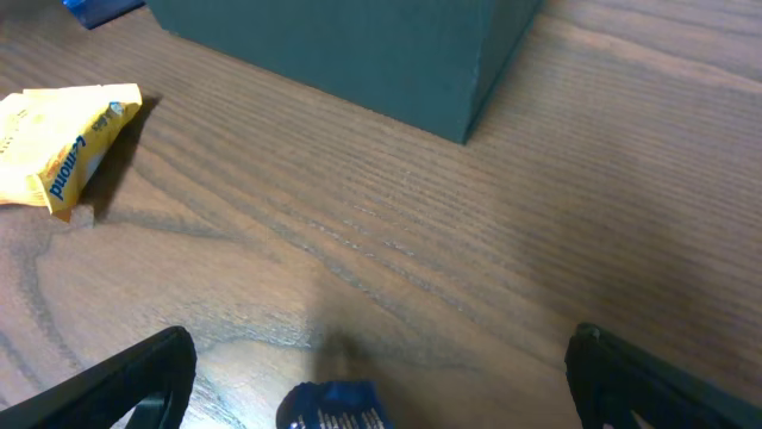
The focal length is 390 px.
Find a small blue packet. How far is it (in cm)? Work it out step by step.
Position in the image: (337, 404)
Edge pixels: (280, 405), (380, 405)
Apparent size = 380 - 280 = 100 px
True size ≈ 3.2 cm
Depth = focal length · true size / apparent size = 390 · 3.2 / 100 = 12.5 cm
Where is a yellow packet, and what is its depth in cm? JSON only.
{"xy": [62, 124], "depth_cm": 17.5}
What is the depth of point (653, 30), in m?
0.216
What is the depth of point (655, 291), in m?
0.148
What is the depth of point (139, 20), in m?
0.247
